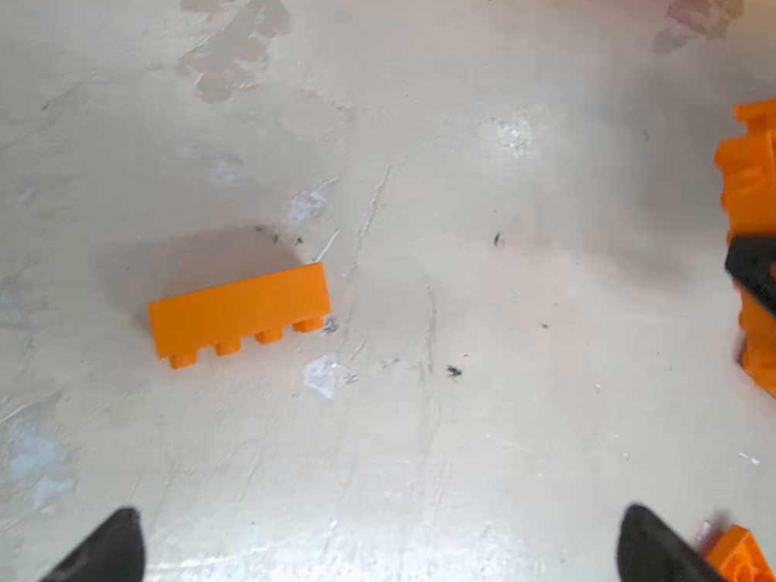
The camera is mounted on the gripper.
If you covered the right half of this photo with your hand, would most of the orange brick near (x=261, y=306) still be visible?
1. no 2. yes
2. yes
Would the orange brick near (x=261, y=306) be cut away before the middle if you cropped the photo bit by bit from its left side?
1. no 2. yes
2. yes
